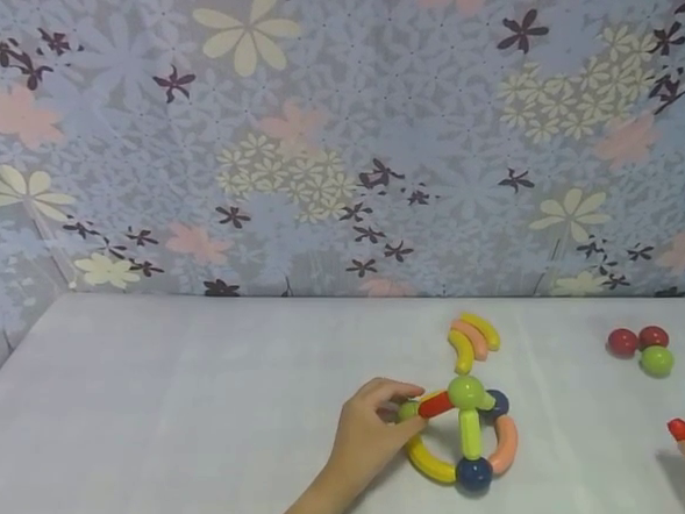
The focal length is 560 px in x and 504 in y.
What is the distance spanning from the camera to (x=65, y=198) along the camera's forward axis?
68.7cm

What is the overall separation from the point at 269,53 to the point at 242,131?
103mm

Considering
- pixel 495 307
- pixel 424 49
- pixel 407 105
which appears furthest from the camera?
pixel 495 307

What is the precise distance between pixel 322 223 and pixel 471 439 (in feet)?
1.012

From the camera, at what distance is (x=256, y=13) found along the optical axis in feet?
1.570

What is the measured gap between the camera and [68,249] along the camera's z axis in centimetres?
76.0

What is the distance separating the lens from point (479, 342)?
68.6cm

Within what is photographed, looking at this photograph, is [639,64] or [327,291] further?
[327,291]

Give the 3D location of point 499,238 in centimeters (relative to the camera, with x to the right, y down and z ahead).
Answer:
(19.4, -2.4, 67.4)

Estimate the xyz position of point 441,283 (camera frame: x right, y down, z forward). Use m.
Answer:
(0.135, 0.039, 0.757)

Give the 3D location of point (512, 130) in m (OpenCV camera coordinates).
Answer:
(0.172, -0.142, 0.545)

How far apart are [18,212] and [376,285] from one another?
0.445m

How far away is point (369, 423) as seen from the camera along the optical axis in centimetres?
54.5

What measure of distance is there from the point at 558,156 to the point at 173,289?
54.6 centimetres

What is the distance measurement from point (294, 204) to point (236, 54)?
20.2cm

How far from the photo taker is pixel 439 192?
2.041ft

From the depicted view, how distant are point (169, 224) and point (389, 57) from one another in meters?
0.363

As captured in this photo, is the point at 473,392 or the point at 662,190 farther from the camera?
the point at 662,190

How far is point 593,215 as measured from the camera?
647 millimetres

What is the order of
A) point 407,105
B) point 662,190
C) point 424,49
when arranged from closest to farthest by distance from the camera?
point 424,49 < point 407,105 < point 662,190

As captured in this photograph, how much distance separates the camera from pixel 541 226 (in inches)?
25.78

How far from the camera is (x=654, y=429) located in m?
0.582

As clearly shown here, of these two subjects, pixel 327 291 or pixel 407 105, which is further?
pixel 327 291
